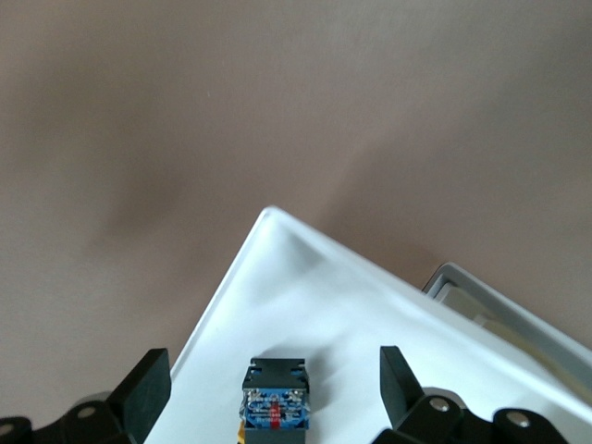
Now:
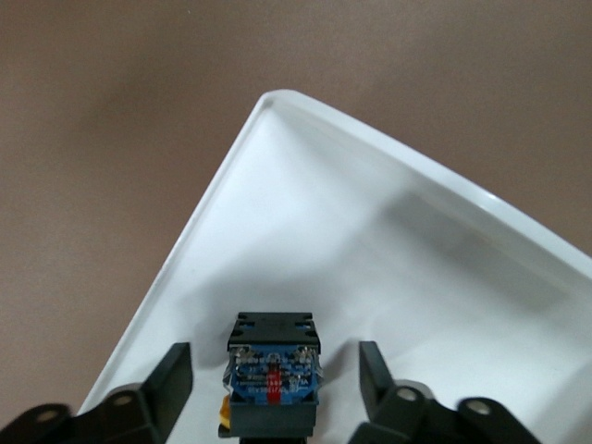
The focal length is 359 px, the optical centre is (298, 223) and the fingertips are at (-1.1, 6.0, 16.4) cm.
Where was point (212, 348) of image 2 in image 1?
[230, 390]
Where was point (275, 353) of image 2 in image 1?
[275, 394]
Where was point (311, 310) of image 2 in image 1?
[304, 357]
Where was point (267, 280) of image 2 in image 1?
[271, 336]
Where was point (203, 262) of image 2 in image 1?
[223, 324]
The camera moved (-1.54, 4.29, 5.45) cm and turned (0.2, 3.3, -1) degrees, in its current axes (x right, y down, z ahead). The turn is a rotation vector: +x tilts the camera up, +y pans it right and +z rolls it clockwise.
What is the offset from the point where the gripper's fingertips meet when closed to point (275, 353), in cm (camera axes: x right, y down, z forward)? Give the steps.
Match in image 1: (275, 394)
Lens distortion: small
With the camera's turn undone = (275, 394) rotated by (-0.2, -3.3, 1) degrees = (251, 396)
Shift in y = 396 - 353 = 43 px
Pixels from centre = 396 - 223 = 173 px
Depth = (focal length · move down - pixels from centre · move ahead) / shift = (359 · 4.29 - 173 · 5.45) / 43 = (1540.11 - 942.85) / 43 = 597.26 / 43 = 13.9 cm
Right of the camera = (x - centre x) · depth / focal length = (275 - 298) · 13.9 / 359 = -0.9 cm
Down from the camera = (y - centre y) · depth / focal length = (353 - 223) · 13.9 / 359 = 5.0 cm
Offset = (right, down, depth) - fingertips = (-0.9, 5.0, 13.9) - (-1.1, 6.0, 16.4) = (0.2, -1.0, -2.5) cm
Between the fingers? maybe
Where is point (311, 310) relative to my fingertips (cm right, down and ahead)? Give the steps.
Match in image 1: (304, 357)
Lens distortion: small
With the camera's turn undone = (304, 357) rotated by (-0.2, -3.3, 1) degrees = (281, 358)
Shift in y = 358 - 310 = 48 px
Pixels from centre = 358 - 223 = 135 px
Depth = (focal length · move down - pixels from centre · move ahead) / shift = (359 · 4.29 - 135 · 5.45) / 48 = (1540.11 - 735.75) / 48 = 804.36 / 48 = 16.8 cm
Right of the camera = (x - centre x) · depth / focal length = (311 - 298) · 16.8 / 359 = 0.6 cm
Down from the camera = (y - centre y) · depth / focal length = (310 - 223) · 16.8 / 359 = 4.1 cm
Offset = (right, down, depth) - fingertips = (0.6, 4.1, 16.8) - (-1.1, 6.0, 16.4) = (1.7, -1.9, 0.4) cm
Between the fingers? no
